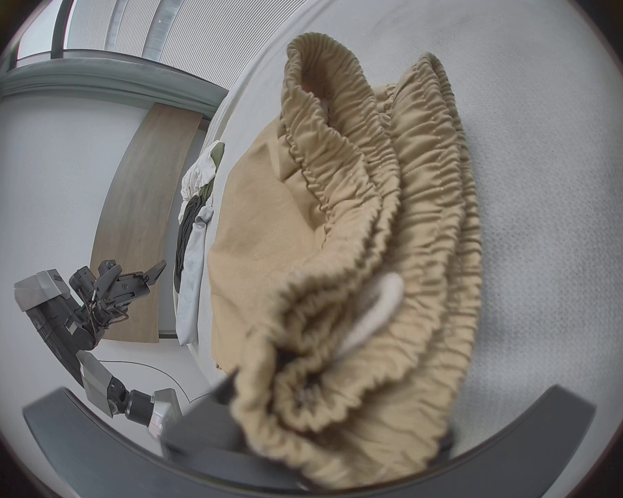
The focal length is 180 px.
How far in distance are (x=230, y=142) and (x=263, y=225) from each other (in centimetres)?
38.2

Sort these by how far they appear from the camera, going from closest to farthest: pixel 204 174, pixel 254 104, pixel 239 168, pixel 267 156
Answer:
pixel 267 156 → pixel 239 168 → pixel 254 104 → pixel 204 174

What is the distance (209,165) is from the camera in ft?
1.428

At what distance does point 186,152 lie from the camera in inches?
35.81

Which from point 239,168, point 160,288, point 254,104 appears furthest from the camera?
point 160,288

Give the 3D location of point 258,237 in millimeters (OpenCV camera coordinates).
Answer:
(-42, -9, 139)

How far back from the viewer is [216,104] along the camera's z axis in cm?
94.1

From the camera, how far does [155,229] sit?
0.750 meters

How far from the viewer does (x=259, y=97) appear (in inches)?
11.09

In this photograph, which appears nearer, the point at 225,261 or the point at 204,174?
the point at 225,261

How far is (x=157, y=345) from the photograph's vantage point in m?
0.655

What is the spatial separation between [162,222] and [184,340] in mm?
750

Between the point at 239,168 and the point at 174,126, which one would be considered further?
the point at 174,126

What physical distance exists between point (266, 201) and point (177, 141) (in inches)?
50.76

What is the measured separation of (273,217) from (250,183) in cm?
4.1

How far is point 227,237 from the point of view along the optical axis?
0.160 m

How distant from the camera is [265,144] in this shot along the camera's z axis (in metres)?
0.128

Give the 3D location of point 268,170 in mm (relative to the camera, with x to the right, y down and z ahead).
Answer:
(-33, -60, 128)

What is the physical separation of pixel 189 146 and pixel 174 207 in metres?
0.448

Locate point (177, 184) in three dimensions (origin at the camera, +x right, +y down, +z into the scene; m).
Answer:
(-0.786, -0.380, 0.856)

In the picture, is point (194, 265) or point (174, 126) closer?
point (194, 265)

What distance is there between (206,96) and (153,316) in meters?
1.378

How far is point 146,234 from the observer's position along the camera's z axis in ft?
2.347
